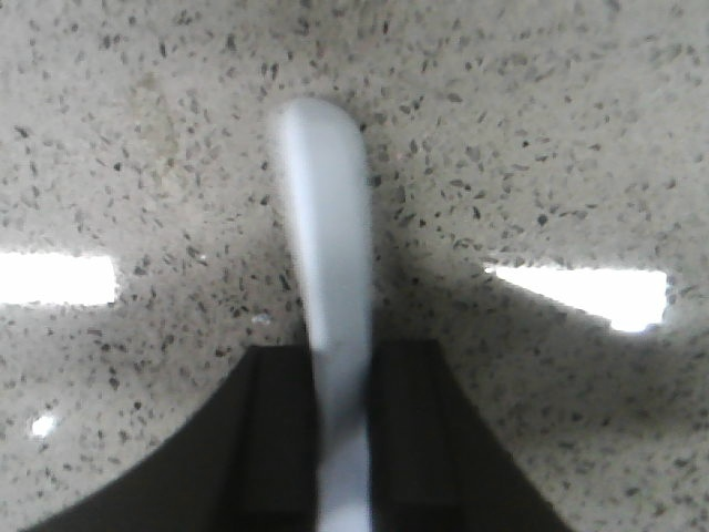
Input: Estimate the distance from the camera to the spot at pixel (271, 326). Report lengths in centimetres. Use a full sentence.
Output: The distance between the camera and the spot at pixel (271, 326) comes out to 13.7 cm.
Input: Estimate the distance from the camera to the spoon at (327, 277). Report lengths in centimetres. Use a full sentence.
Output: The distance between the camera and the spoon at (327, 277) comes out to 10.6 cm.
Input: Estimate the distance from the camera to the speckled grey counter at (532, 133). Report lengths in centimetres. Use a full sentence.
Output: The distance between the camera and the speckled grey counter at (532, 133) comes out to 12.3 cm.
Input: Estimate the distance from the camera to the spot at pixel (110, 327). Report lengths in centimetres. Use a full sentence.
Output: The distance between the camera and the spot at pixel (110, 327) comes out to 14.5 cm.
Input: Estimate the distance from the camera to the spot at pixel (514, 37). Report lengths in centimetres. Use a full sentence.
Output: The distance between the camera and the spot at pixel (514, 37) comes out to 12.0 cm.
